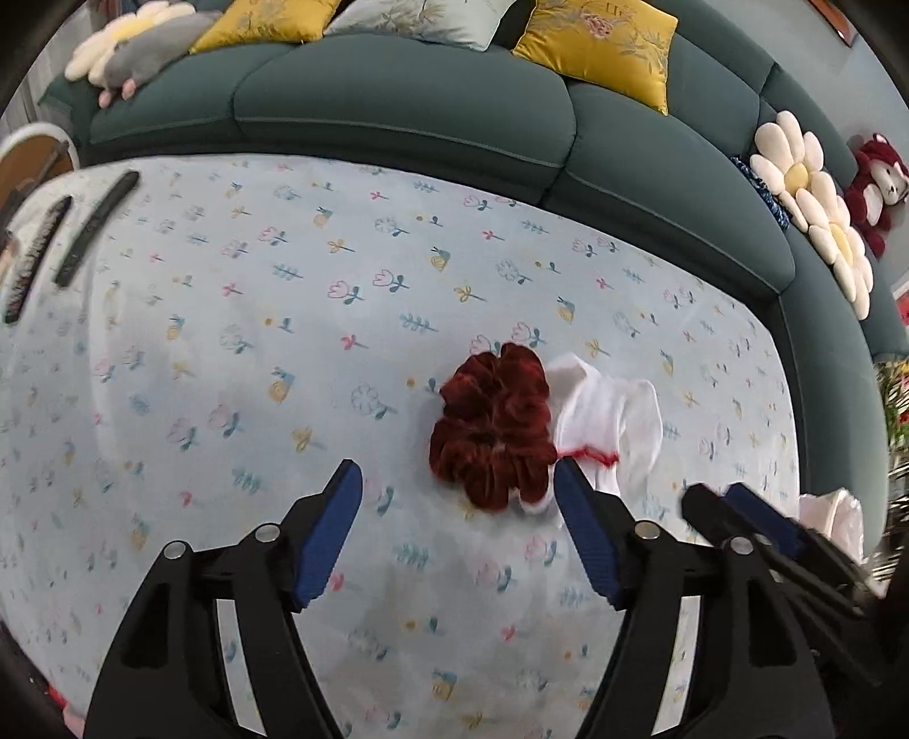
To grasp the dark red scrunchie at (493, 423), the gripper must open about 6 cm.
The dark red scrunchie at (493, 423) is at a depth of 17 cm.
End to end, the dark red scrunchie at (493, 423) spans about 9 cm.
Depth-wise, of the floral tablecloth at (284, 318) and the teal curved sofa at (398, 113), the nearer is the floral tablecloth.
